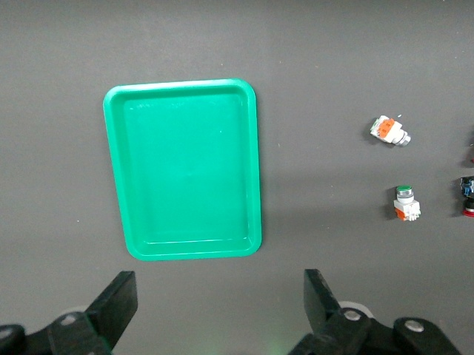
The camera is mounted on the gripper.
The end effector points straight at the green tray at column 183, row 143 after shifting 9 cm left and 10 cm up.
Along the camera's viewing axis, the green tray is 54 cm out.
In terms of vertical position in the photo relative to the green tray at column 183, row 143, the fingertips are further down.
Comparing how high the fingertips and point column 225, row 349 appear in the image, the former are higher.
